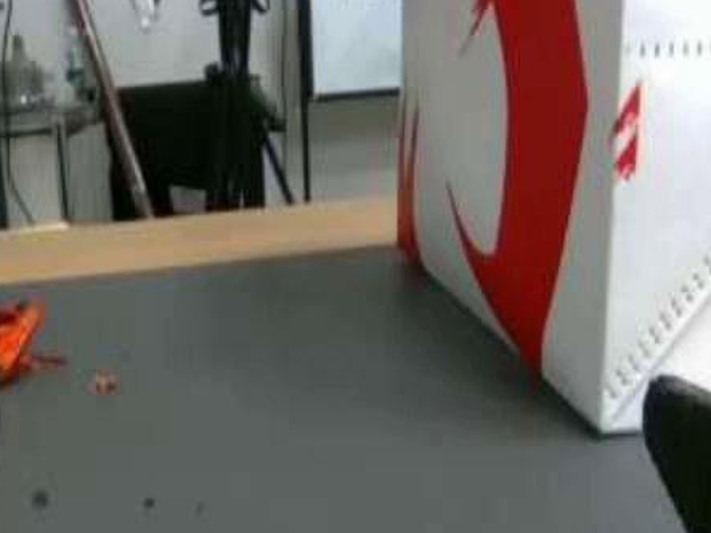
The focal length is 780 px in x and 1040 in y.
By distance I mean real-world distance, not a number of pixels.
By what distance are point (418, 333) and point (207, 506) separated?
0.175 meters

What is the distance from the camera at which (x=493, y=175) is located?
35.0 cm

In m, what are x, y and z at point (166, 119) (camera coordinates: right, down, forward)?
(-0.679, -0.389, 2.776)

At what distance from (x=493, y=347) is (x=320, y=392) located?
0.092 metres

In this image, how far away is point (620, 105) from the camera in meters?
0.248

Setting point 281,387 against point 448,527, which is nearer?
point 448,527

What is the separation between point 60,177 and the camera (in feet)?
6.104

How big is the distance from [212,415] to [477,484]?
4.35 inches

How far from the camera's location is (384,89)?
105.85 inches

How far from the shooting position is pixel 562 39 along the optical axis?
0.279 metres

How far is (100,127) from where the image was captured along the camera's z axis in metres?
2.655

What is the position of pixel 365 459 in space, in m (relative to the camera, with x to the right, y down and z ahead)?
(0.003, 0.051, 0.274)

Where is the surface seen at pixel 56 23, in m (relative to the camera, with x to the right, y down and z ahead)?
(-1.026, -0.626, 2.639)

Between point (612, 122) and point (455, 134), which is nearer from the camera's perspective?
point (612, 122)

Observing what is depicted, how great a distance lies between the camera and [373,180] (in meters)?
2.910

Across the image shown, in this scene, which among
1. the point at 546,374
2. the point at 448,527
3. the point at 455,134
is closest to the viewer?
the point at 448,527

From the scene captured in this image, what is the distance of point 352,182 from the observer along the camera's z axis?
2896 millimetres

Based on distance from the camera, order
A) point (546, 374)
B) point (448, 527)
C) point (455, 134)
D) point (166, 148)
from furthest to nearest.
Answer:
point (166, 148)
point (455, 134)
point (546, 374)
point (448, 527)

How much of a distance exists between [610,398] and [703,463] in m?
0.162

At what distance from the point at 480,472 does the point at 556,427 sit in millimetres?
43

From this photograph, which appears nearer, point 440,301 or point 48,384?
point 48,384

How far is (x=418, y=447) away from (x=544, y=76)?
109 millimetres

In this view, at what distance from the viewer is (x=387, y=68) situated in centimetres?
267.4
